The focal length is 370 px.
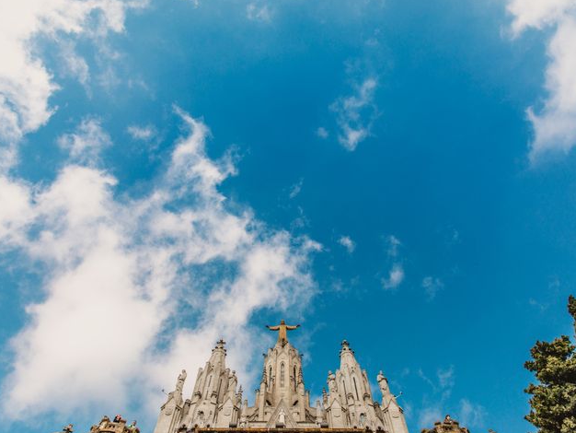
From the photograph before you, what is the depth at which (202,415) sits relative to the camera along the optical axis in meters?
33.6

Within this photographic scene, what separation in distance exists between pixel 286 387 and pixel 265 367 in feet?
17.0

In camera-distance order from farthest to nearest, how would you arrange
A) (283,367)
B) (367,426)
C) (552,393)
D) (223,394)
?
(283,367) > (223,394) > (367,426) > (552,393)

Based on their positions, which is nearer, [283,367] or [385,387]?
[385,387]

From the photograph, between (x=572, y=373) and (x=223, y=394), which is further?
(x=223, y=394)

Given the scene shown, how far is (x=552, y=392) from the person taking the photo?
670 inches

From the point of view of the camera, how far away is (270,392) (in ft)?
138

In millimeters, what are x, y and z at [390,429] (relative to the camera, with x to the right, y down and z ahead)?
(8827, 18544, 32067)

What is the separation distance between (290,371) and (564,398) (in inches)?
1319

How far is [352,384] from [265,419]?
950cm

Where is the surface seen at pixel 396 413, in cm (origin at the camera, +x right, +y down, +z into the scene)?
(966, 1778, 3332)

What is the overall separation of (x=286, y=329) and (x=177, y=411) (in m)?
24.6

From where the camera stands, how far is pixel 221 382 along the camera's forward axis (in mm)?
40678

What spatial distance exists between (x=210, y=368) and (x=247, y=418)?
7096 mm

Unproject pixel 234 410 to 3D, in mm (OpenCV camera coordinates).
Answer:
(-5069, 18471, 35166)

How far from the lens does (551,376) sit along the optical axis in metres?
17.7

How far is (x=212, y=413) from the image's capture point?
112 ft

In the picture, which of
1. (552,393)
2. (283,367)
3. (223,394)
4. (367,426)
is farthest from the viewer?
(283,367)

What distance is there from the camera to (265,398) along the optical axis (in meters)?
39.9

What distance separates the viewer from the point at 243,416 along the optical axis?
119 feet

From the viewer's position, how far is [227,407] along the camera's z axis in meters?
35.0

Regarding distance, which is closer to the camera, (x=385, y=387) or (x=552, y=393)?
(x=552, y=393)

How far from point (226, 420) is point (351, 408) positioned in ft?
37.9
